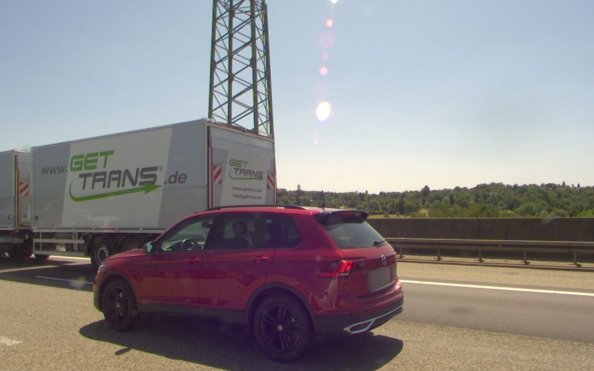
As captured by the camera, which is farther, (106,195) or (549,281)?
(106,195)

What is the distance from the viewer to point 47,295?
8.99m

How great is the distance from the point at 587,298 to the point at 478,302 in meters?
2.23

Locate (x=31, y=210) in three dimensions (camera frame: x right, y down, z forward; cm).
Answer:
(-796, 74, 1359)

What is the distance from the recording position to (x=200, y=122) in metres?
10.3

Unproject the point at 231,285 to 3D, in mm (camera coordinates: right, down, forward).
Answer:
(-719, 1062, 4920)

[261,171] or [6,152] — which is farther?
[6,152]

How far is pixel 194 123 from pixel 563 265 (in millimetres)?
11062

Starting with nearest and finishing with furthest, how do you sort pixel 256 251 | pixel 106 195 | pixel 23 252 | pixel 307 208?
pixel 256 251 → pixel 307 208 → pixel 106 195 → pixel 23 252

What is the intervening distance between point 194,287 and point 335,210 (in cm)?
188

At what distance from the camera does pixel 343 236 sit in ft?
15.4

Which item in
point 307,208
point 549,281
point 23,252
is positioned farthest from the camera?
point 23,252

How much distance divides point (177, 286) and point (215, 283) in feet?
1.98

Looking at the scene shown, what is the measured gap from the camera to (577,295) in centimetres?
895

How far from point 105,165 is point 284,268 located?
9.04 meters

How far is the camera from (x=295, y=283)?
453 centimetres

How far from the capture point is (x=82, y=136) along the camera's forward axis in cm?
1252

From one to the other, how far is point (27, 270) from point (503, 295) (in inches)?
507

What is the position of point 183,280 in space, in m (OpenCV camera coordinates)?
(-1.37, 1.11, 5.40)

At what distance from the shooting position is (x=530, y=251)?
13316mm

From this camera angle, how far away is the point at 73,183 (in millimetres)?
12858

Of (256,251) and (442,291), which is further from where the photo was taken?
(442,291)

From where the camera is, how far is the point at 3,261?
1597 centimetres
